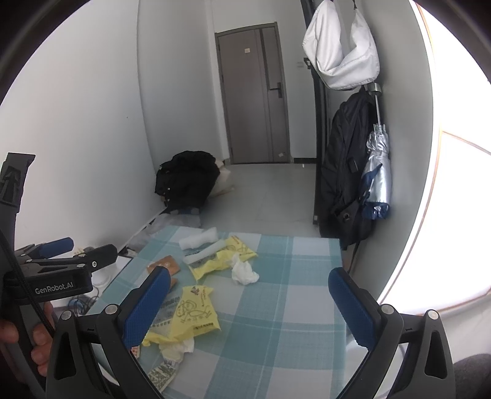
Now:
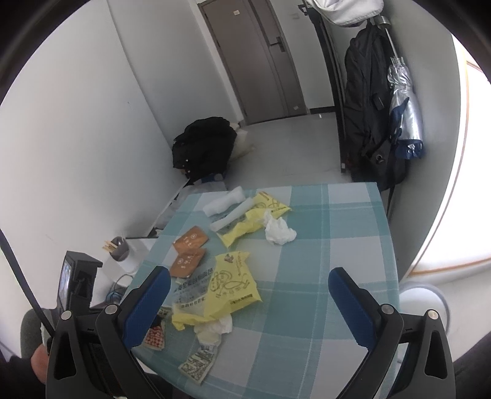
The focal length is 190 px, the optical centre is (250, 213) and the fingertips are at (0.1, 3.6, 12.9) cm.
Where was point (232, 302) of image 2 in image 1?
[195, 328]
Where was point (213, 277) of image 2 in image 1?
[179, 305]
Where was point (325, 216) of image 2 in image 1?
[287, 265]
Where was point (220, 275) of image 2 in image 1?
[186, 304]
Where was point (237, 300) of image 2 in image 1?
[200, 326]
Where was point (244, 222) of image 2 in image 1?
[214, 260]
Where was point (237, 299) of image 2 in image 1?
[199, 325]
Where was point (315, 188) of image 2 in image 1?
[282, 240]
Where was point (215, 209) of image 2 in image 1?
[189, 244]
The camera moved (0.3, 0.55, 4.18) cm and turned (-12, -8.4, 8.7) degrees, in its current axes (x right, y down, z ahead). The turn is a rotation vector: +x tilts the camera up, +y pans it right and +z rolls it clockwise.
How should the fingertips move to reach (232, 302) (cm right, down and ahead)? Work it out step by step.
In image 1: (195, 328)
Lens distortion: too large to triangulate
Depth ≈ 19.7 cm
Right of the camera ≈ -2.0 cm
Down from the camera ≈ 10.0 cm
Offset = (right, down, depth) - fingertips = (-2.0, 10.0, 19.7) - (0.1, 3.6, 12.9) = (-2.1, 6.4, 6.8) cm
Between the fingers? no
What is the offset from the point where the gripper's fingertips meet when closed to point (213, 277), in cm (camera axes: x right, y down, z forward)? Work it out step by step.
In image 1: (179, 305)
Lens distortion: too large to triangulate
Depth ≈ 23.8 cm
Right of the camera ≈ -4.9 cm
Down from the camera ≈ 8.5 cm
Offset = (right, down, depth) - fingertips = (-4.9, 8.5, 23.8) - (0.1, 3.6, 12.9) = (-5.0, 4.9, 10.9) cm
Between the fingers? no
